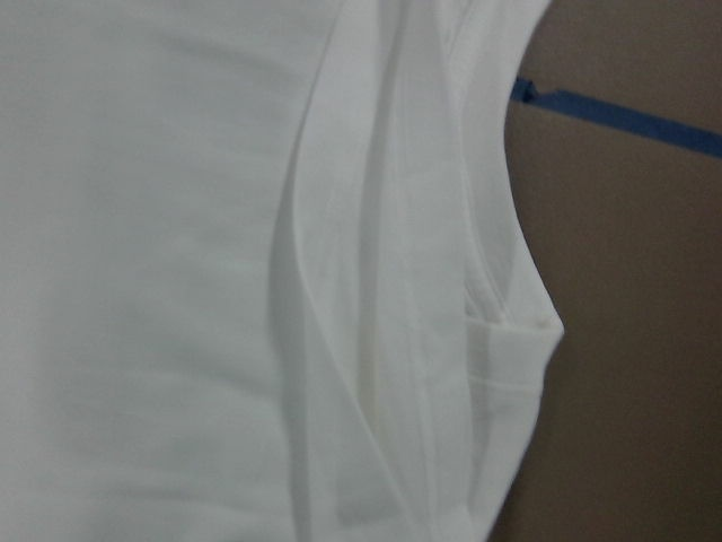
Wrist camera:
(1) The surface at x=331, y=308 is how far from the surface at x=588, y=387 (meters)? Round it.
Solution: About 0.10 meters
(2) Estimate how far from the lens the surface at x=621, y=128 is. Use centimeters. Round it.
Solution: About 22 centimeters
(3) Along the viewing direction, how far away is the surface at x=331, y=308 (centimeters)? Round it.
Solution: About 19 centimeters
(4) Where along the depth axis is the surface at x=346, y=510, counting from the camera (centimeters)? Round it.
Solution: About 19 centimeters
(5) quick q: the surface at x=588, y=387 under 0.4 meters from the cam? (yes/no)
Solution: Yes
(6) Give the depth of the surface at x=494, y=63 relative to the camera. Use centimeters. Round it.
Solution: About 21 centimeters
